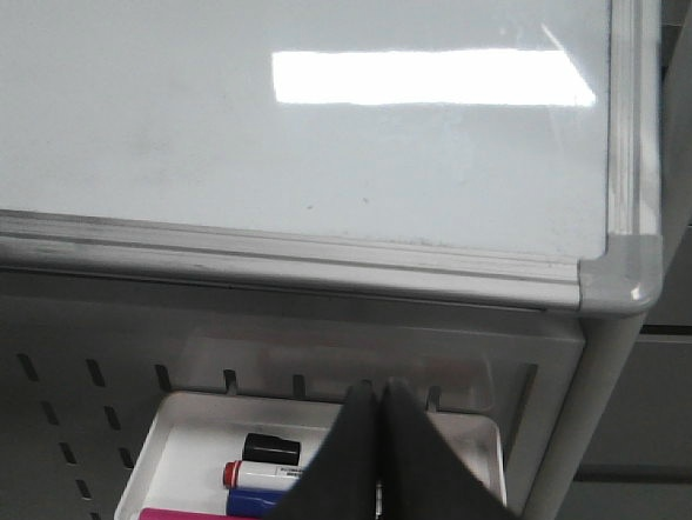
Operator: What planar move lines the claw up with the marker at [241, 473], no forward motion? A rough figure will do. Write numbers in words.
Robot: left eight centimetres, down fifteen centimetres
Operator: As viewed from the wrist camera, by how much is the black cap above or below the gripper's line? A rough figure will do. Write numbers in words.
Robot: down fourteen centimetres
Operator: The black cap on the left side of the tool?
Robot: yep
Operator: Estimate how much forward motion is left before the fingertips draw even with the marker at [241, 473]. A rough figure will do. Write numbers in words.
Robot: sixteen centimetres
